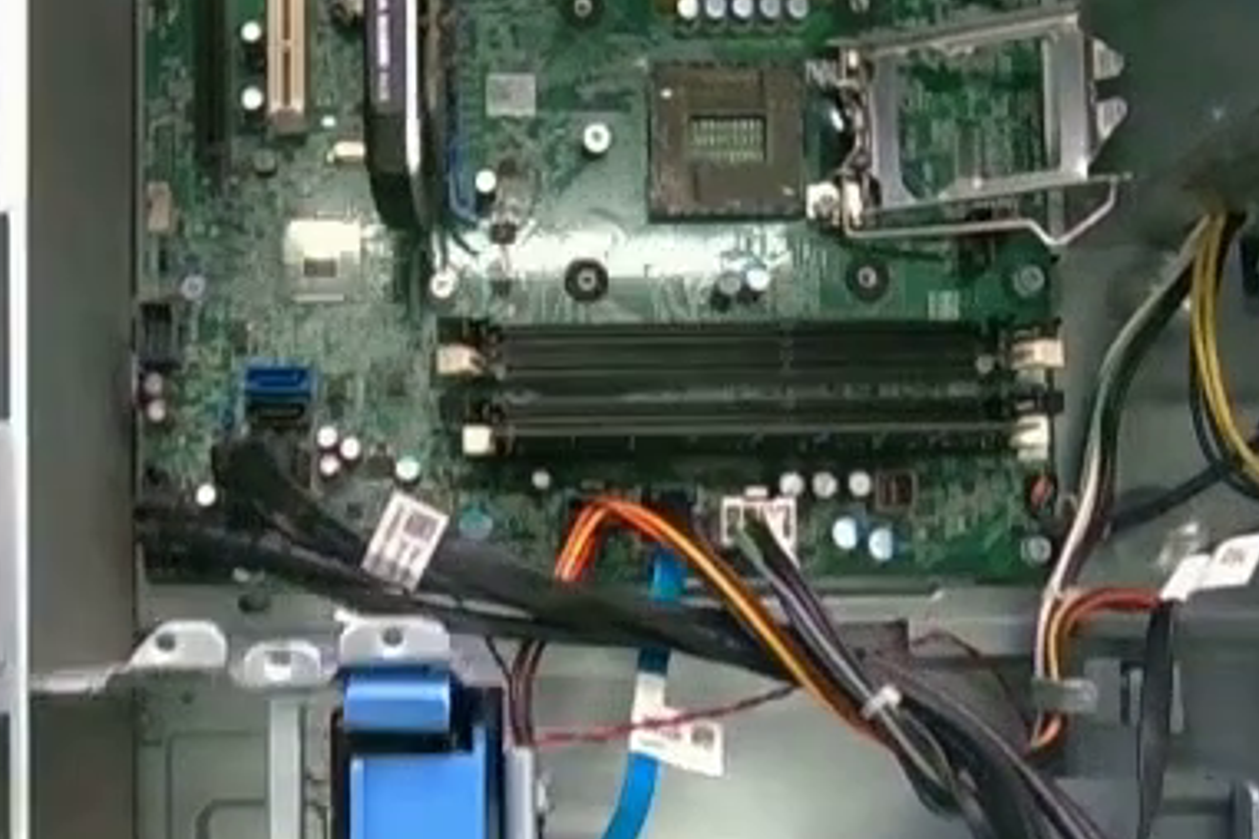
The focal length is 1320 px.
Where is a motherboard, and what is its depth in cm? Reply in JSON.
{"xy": [523, 170], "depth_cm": 35.3}
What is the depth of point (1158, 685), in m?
0.280
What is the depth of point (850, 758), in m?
0.366
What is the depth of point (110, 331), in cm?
32.5
